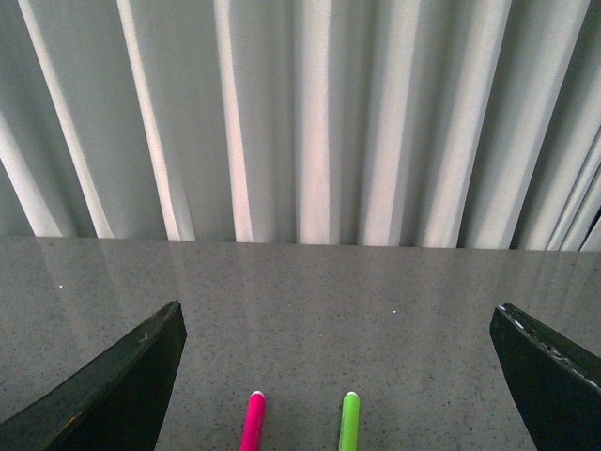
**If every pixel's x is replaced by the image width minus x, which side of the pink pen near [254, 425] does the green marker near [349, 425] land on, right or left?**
left

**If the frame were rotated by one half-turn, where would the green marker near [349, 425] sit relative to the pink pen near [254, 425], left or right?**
left

